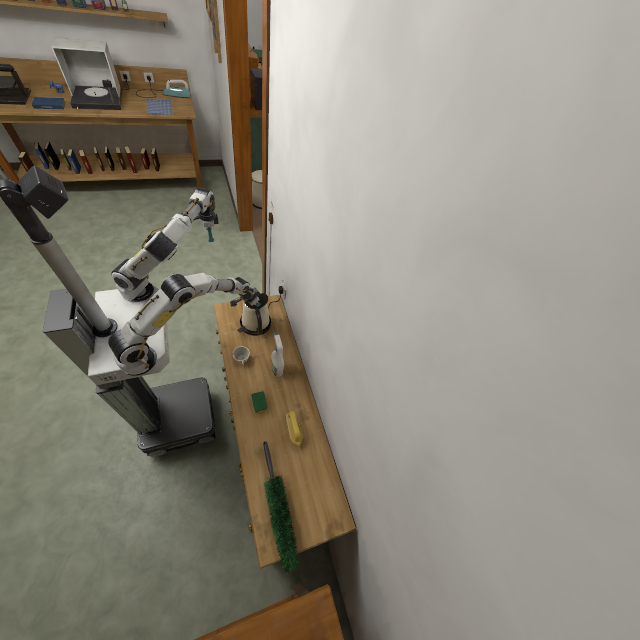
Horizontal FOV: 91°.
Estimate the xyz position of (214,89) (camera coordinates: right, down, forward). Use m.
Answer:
(-1.212, -2.648, 3.577)

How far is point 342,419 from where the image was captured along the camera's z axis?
49.53 inches

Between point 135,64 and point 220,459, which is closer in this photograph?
point 220,459

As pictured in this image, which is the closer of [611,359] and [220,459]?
[611,359]

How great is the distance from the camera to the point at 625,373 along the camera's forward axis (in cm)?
33.1

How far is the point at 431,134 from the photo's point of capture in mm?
535

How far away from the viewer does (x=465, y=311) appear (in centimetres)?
53.1

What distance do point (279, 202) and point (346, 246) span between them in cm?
84.8

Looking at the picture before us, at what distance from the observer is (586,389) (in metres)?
0.370

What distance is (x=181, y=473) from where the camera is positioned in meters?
2.061

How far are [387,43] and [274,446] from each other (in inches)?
57.20

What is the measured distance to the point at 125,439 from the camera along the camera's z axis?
2130 millimetres

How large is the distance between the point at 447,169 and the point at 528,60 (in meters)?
0.161

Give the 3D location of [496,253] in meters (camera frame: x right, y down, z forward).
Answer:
(0.258, -0.097, 0.454)

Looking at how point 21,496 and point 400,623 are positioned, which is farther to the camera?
point 21,496

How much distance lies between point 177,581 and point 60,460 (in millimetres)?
1067

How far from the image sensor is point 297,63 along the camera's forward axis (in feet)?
3.482

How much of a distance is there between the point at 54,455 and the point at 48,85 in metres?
3.504

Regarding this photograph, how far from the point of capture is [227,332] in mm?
1777

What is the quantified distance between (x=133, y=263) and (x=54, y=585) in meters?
1.851

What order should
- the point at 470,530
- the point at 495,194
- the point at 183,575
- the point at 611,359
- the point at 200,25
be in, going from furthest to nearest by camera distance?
1. the point at 200,25
2. the point at 183,575
3. the point at 470,530
4. the point at 495,194
5. the point at 611,359

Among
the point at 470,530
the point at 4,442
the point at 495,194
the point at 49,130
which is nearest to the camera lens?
the point at 495,194

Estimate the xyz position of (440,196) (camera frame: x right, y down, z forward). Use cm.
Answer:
(20.9, -21.4, 54.0)
